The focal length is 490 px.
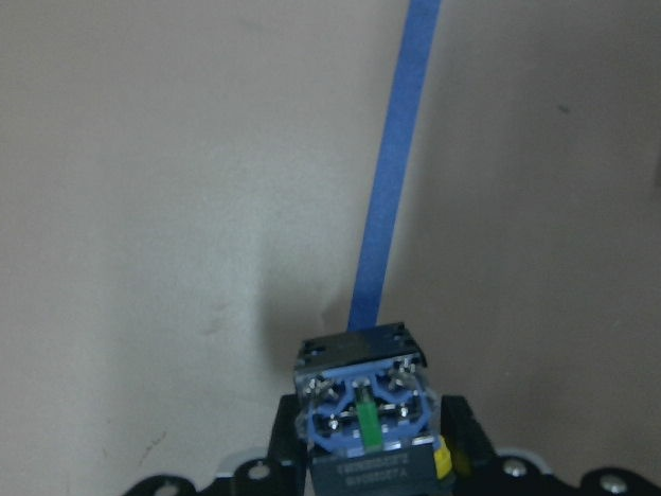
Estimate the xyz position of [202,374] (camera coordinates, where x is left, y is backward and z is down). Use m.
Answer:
(0.046, -0.179, 0.046)

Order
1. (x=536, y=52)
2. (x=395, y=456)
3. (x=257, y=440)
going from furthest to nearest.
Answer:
(x=257, y=440) → (x=536, y=52) → (x=395, y=456)

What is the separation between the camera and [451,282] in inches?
6.66

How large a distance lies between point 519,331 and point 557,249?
0.03 m

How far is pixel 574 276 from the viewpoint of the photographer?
0.17m

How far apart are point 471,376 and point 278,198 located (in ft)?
0.30

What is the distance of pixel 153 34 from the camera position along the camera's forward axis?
0.539 feet

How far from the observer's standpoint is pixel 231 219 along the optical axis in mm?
171

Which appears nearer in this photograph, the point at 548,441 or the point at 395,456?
the point at 395,456

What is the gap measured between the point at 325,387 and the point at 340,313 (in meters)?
0.04

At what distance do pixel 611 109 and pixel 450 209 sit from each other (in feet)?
0.20

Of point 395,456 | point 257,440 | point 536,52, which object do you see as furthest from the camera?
point 257,440

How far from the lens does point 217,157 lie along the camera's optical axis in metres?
0.17

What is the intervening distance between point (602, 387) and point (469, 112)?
0.348 ft

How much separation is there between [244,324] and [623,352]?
13.3 cm

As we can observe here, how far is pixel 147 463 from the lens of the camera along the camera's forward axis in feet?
0.61

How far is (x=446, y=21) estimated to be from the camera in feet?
0.52

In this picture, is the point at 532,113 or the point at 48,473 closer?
the point at 532,113

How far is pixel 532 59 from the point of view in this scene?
0.16 metres

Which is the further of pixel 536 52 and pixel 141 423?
pixel 141 423

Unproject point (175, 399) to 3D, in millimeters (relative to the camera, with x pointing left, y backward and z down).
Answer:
(57, -181, 56)

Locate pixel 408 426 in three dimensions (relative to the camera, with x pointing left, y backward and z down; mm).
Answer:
(-21, -131, 48)

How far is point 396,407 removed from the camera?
0.14 metres
